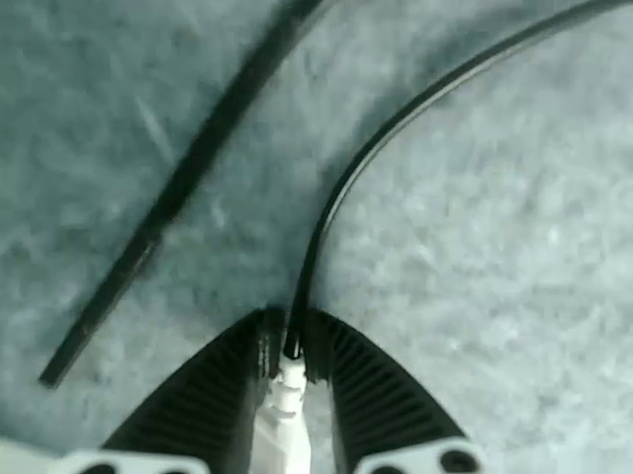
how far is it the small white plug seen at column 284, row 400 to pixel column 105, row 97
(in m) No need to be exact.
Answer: 0.08 m
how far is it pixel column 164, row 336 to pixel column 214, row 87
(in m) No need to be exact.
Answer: 0.07 m
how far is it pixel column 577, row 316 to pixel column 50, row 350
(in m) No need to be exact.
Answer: 0.14 m
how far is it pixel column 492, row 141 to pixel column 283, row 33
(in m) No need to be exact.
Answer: 0.05 m
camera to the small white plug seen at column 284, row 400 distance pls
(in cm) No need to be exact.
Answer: 12 cm
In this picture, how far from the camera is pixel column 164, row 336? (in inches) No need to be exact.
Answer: 5 in
